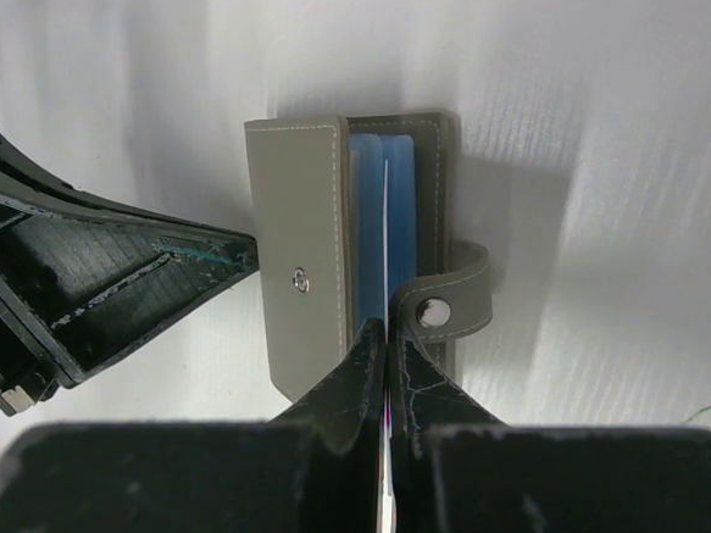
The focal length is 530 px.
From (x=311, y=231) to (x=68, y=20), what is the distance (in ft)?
0.700

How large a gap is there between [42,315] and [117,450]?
18.8 centimetres

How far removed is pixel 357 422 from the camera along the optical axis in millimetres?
77

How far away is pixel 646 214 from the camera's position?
14.2 cm

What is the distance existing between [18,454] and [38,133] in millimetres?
350

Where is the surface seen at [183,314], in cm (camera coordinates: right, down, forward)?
(-6.9, 1.9, 21.9)

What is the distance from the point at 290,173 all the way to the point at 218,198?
8.6cm

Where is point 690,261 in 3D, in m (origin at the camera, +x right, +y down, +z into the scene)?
(0.092, -0.001, 0.138)

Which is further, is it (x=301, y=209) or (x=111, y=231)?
(x=111, y=231)

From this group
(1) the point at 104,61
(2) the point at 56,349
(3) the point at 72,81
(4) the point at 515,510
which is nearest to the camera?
(4) the point at 515,510

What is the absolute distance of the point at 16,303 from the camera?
7.52 inches

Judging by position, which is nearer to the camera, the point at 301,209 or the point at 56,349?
the point at 301,209

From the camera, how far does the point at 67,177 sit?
31.9 cm

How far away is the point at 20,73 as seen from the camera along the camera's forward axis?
32.5 centimetres

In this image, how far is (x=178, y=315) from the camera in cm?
21.9

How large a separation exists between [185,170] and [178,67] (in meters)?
0.046

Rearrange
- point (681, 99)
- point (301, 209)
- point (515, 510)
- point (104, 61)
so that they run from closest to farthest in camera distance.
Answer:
point (515, 510) < point (681, 99) < point (301, 209) < point (104, 61)

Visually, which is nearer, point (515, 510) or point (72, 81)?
point (515, 510)

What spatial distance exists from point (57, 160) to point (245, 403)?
185 millimetres

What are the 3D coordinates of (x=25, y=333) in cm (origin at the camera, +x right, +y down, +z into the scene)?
(-11.7, 2.4, 19.4)

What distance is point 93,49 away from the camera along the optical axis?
277 millimetres

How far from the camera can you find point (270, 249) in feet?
0.628

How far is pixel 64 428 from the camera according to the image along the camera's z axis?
3.5 cm
